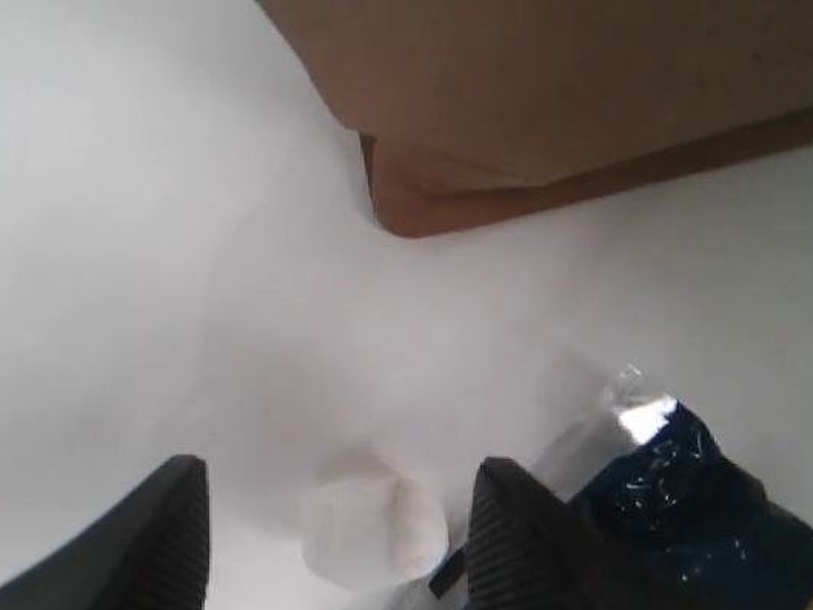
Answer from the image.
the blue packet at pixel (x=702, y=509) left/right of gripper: Right.
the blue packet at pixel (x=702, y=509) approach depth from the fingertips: 1.2 cm.
